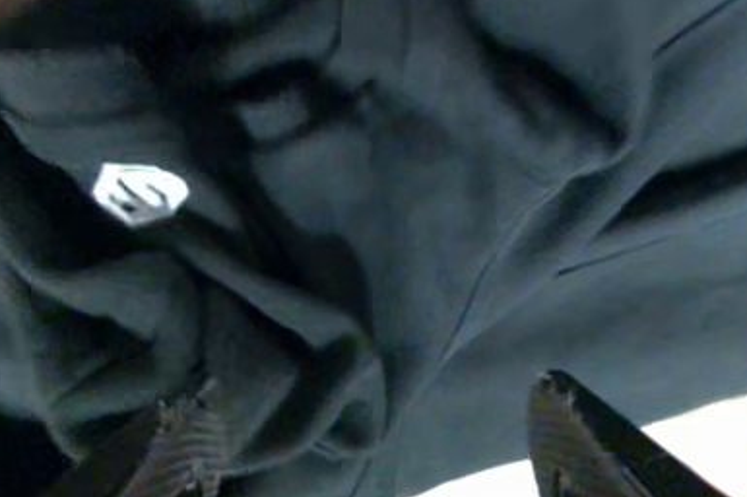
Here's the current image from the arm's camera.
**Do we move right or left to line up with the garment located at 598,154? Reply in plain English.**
Relative to the end effector, the garment located at 598,154 falls on the right.

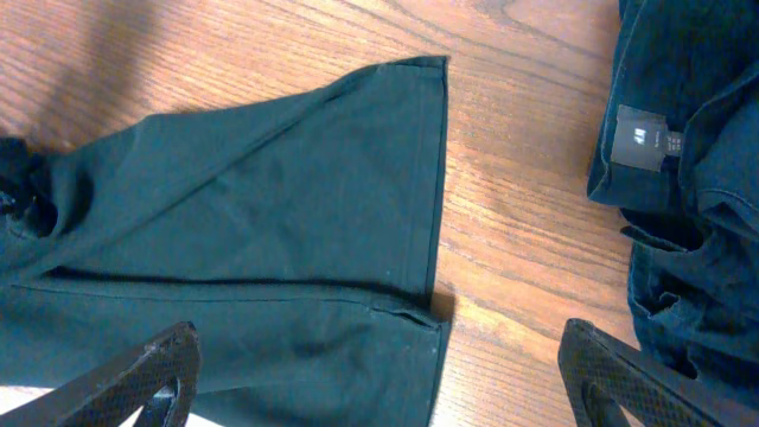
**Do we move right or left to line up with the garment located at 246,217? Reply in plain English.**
Relative to the end effector, the garment located at 246,217 falls on the left.

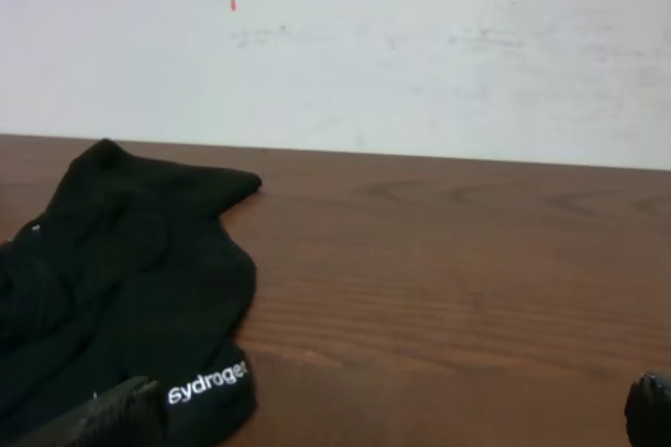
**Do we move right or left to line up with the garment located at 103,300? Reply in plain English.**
Relative to the end effector, the garment located at 103,300 falls on the left.

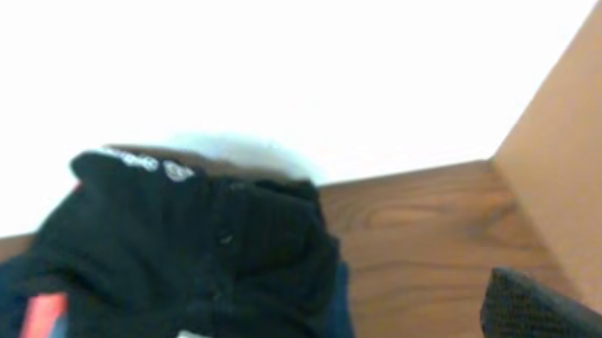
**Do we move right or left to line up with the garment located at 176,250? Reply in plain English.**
Relative to the end effector, the garment located at 176,250 falls on the left.

